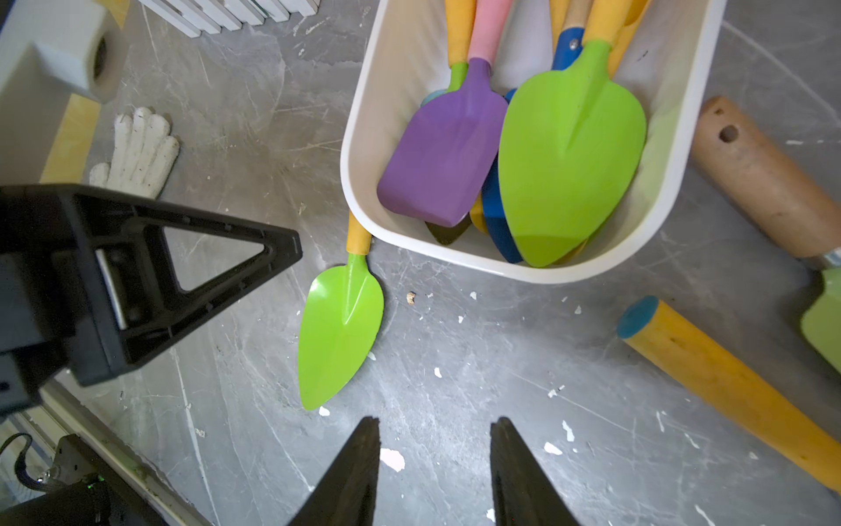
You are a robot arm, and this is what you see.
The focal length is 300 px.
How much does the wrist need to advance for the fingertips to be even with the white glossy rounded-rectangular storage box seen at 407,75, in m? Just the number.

0.170

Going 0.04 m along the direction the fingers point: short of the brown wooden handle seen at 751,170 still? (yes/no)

yes

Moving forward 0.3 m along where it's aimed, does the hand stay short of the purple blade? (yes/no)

no

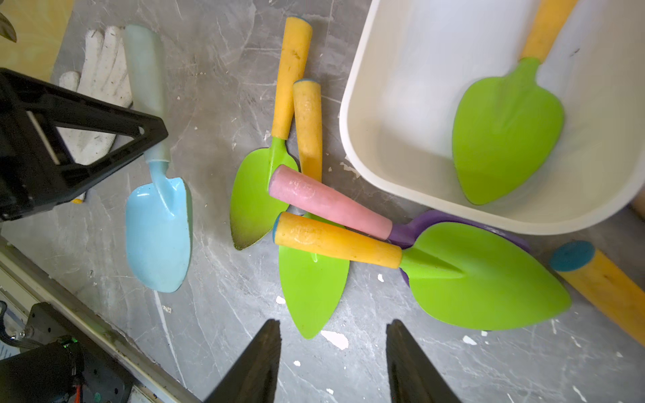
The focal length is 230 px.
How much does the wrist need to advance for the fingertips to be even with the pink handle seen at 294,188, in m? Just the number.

0.094

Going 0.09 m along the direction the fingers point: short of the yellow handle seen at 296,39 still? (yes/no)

yes

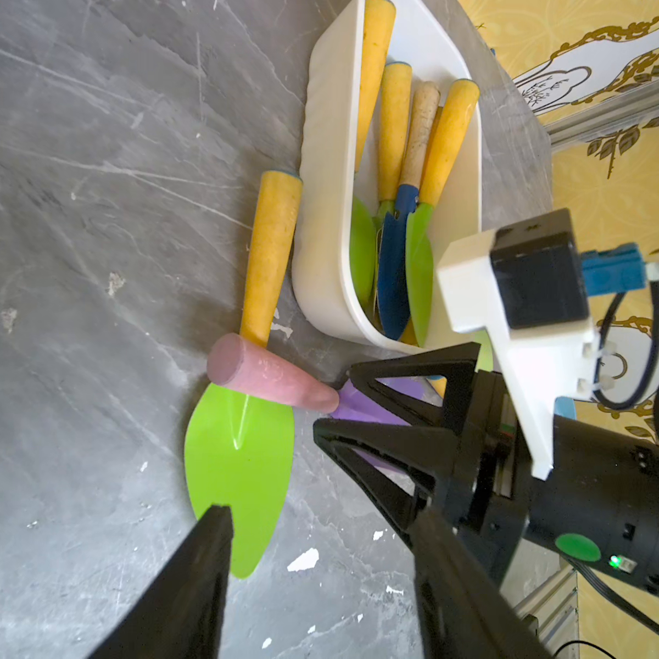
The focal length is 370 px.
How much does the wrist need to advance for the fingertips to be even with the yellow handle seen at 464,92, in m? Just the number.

0.283

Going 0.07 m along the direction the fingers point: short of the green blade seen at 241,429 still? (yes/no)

yes

